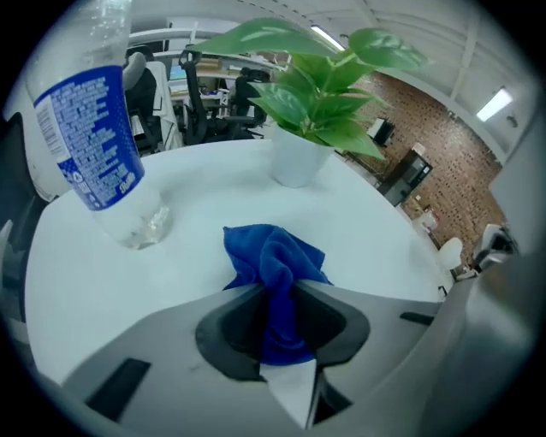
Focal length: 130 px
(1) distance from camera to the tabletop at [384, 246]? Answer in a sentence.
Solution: The camera sees the tabletop at [384, 246] at a depth of 19 cm.
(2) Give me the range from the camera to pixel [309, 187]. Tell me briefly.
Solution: The camera sees pixel [309, 187] at a depth of 23 cm.
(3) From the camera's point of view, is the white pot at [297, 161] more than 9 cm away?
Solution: Yep
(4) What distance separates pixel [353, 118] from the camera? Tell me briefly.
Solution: In camera coordinates, pixel [353, 118] has a depth of 12 cm.
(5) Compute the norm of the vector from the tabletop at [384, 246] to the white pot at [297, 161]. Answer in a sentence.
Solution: The actual distance between the tabletop at [384, 246] and the white pot at [297, 161] is close to 21 cm.
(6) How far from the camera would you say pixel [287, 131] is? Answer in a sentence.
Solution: By my estimate, pixel [287, 131] is 14 cm from the camera.
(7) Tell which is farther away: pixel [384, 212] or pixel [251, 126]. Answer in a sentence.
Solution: Of pixel [384, 212] and pixel [251, 126], the more distant from the viewpoint is pixel [251, 126].
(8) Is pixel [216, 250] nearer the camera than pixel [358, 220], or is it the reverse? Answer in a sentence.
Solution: Between pixel [216, 250] and pixel [358, 220], the one that comes first in depth is pixel [216, 250].
